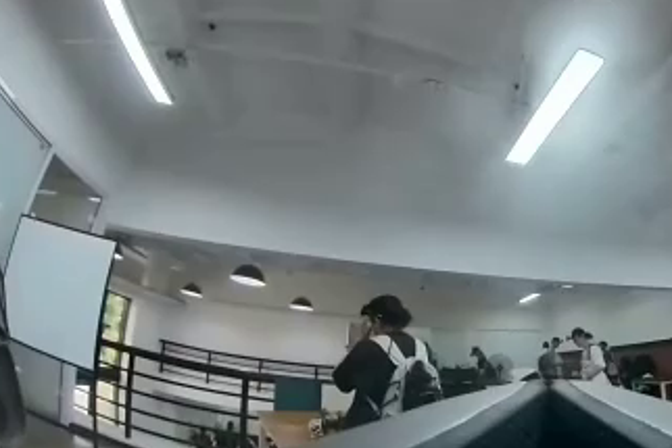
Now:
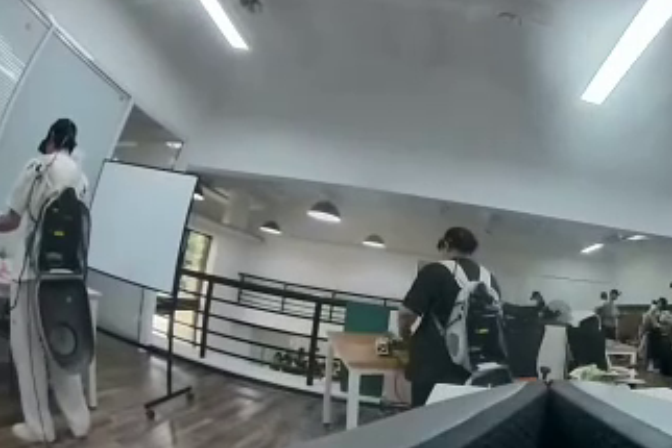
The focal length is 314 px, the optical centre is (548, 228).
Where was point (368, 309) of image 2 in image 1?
[298, 384]
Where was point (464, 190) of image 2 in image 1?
[393, 253]
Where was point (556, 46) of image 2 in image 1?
[482, 107]
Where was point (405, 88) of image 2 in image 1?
[332, 148]
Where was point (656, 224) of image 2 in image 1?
[587, 272]
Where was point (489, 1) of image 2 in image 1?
[416, 63]
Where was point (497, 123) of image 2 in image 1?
[425, 183]
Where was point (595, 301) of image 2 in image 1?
[537, 351]
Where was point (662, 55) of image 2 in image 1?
[584, 115]
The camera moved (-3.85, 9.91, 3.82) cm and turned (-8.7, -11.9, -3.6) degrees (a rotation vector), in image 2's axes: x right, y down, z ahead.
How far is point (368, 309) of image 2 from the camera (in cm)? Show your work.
Match in image 1: (298, 384)
Lens distortion: too large to triangulate
Estimated depth ≈ 273.8 cm
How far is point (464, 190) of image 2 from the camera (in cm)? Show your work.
Match in image 1: (393, 253)
Lens distortion: too large to triangulate
Estimated depth ≈ 341.8 cm
